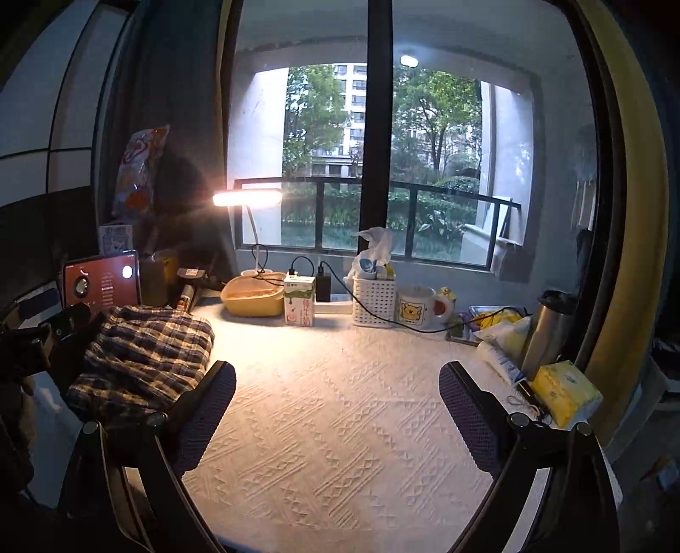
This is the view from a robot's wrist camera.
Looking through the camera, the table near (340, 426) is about 0.33m away.
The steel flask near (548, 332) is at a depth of 0.34m.
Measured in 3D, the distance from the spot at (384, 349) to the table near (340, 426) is 0.22m.
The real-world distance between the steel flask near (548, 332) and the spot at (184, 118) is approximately 1.00m.
